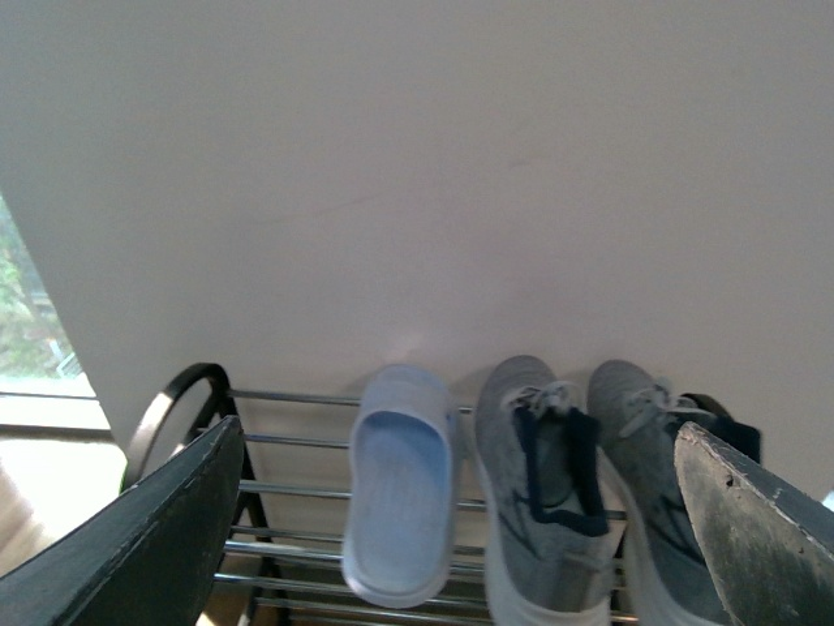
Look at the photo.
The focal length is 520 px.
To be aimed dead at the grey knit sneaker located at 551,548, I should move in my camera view down.
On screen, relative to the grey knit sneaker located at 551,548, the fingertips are higher.
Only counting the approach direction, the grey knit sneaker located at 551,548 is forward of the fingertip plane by 0.139 metres.
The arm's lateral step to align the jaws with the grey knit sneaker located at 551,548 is 0.078 metres right.
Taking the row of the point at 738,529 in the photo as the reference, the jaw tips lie above it.
